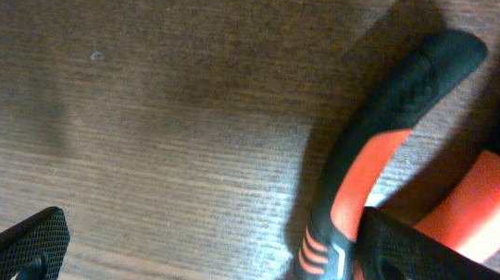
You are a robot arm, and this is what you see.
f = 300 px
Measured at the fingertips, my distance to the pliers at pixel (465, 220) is 8 cm.
